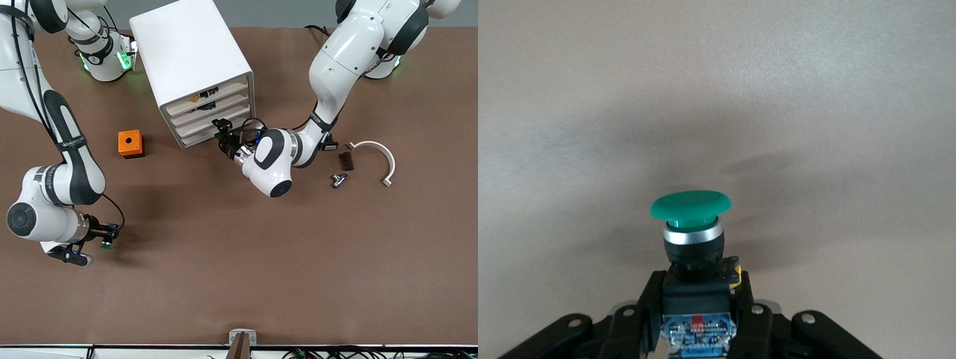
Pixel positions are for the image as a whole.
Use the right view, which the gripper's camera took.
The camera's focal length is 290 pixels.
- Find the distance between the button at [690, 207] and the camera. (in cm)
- 13.7 centimeters.
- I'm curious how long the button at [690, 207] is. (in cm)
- 3.8 centimeters.
